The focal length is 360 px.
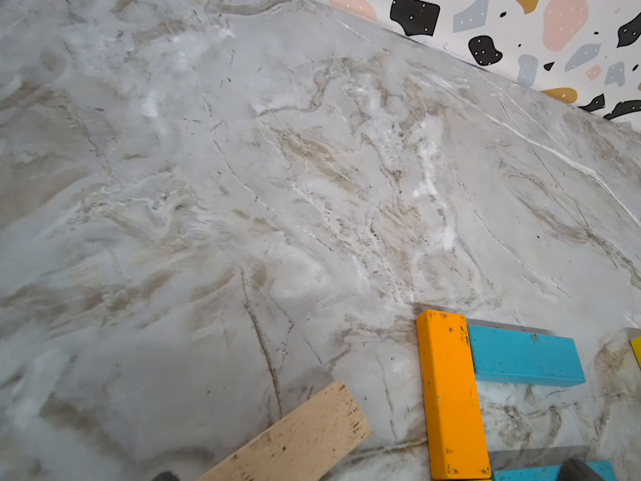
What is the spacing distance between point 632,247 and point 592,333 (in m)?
0.141

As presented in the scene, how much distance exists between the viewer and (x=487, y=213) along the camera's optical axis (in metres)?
0.296

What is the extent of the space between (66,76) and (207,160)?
0.299 feet

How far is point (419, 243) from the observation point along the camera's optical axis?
256mm

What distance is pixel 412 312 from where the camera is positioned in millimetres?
224

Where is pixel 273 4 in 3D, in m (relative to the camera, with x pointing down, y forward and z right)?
(-0.193, 0.351, -0.039)

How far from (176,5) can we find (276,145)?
139mm

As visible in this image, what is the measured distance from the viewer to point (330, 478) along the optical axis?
0.163 metres

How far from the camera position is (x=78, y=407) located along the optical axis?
155mm

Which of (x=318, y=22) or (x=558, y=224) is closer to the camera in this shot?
(x=558, y=224)

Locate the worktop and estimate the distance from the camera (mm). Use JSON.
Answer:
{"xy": [182, 173], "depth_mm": 230}

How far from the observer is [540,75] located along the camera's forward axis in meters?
0.470

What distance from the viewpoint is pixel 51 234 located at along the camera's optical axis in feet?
0.626

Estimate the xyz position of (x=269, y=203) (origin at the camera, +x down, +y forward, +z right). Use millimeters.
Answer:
(-20, 237, -31)

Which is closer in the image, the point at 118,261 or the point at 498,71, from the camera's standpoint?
the point at 118,261

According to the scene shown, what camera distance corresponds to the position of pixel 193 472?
152 millimetres

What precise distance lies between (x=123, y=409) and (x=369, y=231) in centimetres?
16.6

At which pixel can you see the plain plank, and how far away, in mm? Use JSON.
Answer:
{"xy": [276, 472], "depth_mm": 147}

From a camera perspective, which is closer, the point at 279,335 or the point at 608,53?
the point at 279,335
